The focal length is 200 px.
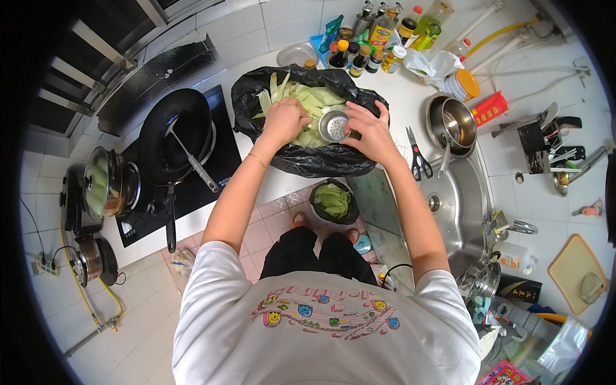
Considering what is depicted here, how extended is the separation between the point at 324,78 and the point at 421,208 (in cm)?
37.8

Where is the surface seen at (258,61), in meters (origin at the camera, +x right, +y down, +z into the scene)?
(-0.231, -0.513, 0.579)

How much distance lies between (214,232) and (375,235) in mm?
1183

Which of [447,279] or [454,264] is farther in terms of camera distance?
[454,264]

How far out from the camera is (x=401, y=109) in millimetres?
637

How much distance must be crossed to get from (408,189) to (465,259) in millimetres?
778

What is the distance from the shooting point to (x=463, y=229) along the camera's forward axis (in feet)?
2.68

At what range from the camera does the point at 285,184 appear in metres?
0.60

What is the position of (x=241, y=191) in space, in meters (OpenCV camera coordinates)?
(-0.138, -0.011, 0.328)

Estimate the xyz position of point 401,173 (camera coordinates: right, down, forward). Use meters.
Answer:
(0.162, -0.049, 0.364)

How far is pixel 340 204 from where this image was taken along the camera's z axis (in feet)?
3.65

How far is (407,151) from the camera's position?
2.015 feet

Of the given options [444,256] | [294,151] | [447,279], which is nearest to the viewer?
[447,279]

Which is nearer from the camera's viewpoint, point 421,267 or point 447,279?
point 447,279

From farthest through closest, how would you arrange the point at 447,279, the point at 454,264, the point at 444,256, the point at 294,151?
the point at 454,264 → the point at 294,151 → the point at 444,256 → the point at 447,279

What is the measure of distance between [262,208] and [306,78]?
1.04m

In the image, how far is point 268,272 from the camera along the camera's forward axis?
53.1 cm

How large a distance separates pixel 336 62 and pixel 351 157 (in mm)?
313

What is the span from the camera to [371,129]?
1.165 feet

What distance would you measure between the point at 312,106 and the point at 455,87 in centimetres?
57.5

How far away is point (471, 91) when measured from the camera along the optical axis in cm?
50.7

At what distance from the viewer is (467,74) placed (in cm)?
48.9

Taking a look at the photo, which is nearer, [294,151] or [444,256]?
[444,256]
